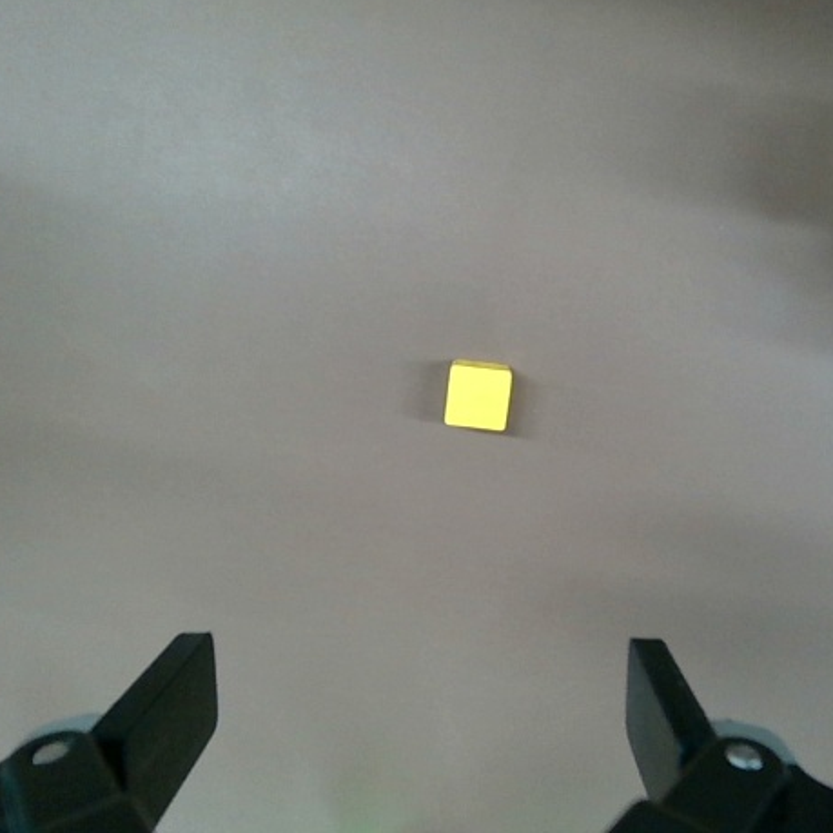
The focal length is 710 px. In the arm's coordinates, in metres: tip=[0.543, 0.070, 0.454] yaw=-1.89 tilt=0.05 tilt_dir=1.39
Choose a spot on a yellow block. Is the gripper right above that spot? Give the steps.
Yellow block: pixel (476, 398)
Going straight down, the gripper lands at: (480, 410)
Error right in the picture ≈ -0.003 m
Error up in the picture ≈ 0.009 m
Picture right, in the arm's axes = (cos(yaw), sin(yaw)) = (cos(-1.89), sin(-1.89)) = (-0.314, -0.949)
Picture up, in the arm's axes = (-sin(yaw), cos(yaw)) = (0.949, -0.314)
Move = error right × picture right + error up × picture up = -0.003 × (-0.314, -0.949) + 0.009 × (0.949, -0.314) = (0.009, 0.000) m
Goal = tip + move = (0.543, 0.070) + (0.009, 0.000) = (0.552, 0.070) m
Length of the move = √(0.009² + 0.000²) = 0.009 m
Lined up (within 0.02 m)? 0.009 < 0.02, so yes
